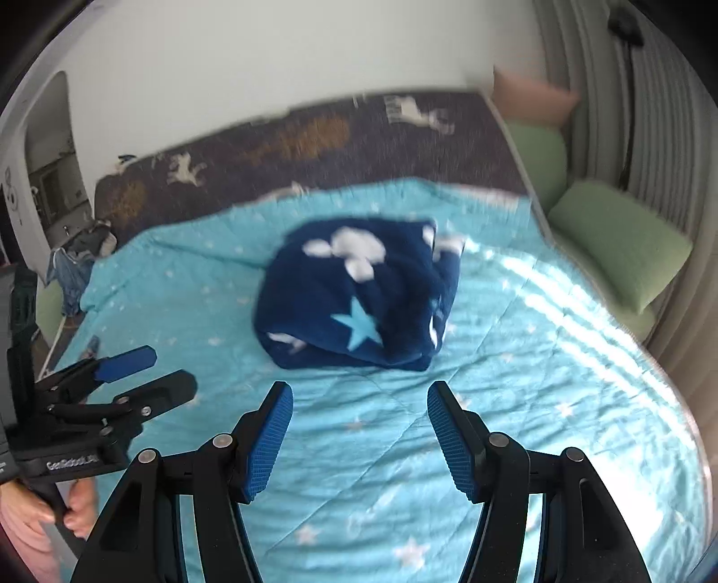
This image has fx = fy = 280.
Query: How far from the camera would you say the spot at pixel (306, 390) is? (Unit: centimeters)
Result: 23.7 cm
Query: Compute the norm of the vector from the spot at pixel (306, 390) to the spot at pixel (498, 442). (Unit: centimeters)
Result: 19.2 cm
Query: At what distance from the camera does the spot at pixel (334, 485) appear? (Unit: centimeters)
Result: 17.6 cm
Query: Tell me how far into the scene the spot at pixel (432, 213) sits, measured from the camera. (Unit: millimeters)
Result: 653 mm
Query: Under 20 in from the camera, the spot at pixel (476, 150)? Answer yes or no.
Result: no
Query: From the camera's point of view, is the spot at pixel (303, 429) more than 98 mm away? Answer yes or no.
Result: yes
